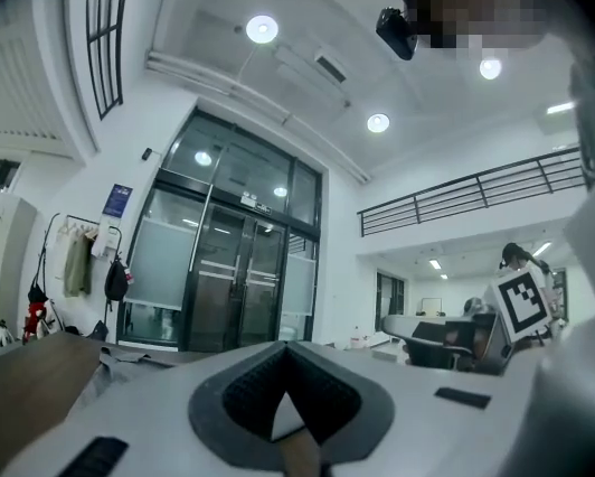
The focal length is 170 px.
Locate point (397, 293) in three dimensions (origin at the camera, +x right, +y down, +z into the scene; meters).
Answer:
(4.078, 2.140, 6.149)

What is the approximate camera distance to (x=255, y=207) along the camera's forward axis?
3.030 m

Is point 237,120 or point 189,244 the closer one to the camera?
point 189,244

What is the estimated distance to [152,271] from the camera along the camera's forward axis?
1.887 m

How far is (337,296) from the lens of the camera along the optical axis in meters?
3.572

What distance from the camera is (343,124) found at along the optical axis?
3925 millimetres

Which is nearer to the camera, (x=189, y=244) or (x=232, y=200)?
(x=189, y=244)

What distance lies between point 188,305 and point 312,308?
2446mm

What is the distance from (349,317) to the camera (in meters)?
3.681

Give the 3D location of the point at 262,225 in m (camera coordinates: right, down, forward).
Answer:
(-0.658, -0.248, 3.140)

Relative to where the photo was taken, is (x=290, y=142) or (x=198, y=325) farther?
(x=290, y=142)

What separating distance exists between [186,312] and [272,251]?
181.3 centimetres

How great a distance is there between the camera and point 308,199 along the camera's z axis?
4.199 m

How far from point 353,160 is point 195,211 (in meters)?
4.419

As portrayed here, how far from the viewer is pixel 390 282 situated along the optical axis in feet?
19.381

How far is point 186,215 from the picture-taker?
2364mm

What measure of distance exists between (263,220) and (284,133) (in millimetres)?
2150

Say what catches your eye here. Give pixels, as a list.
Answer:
- glass doors (235, 292)
